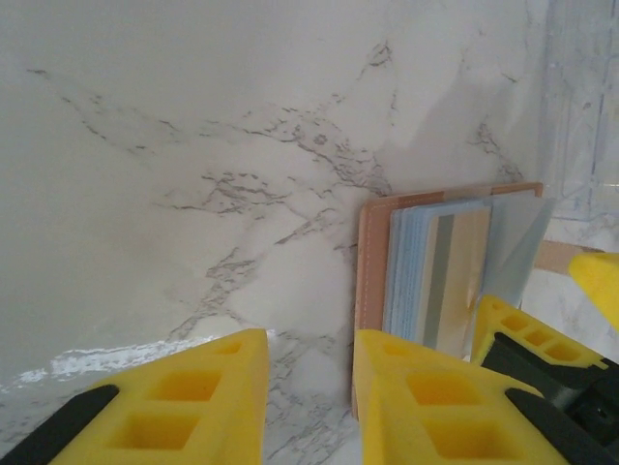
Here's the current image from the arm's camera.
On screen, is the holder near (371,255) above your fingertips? yes
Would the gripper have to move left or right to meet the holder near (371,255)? right
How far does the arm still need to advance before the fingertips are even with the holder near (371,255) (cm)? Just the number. 6.8
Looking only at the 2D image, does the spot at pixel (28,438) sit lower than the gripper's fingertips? yes
